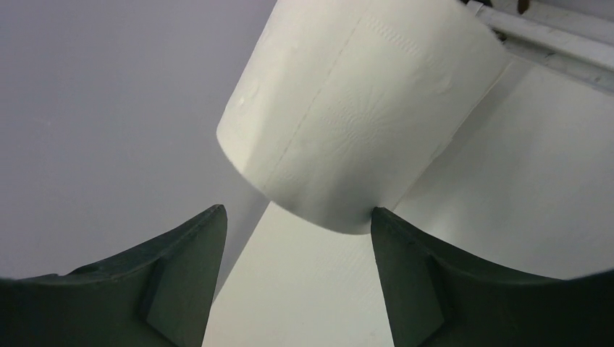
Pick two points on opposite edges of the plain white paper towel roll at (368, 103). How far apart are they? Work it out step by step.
Physical size ≈ 9.5 cm
Edges: (266, 25), (436, 155)
Apparent size = √((436 − 266)² + (155 − 25)²) = 214 px
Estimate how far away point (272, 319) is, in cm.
26.6
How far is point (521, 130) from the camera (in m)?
0.161
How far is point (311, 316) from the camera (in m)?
0.240
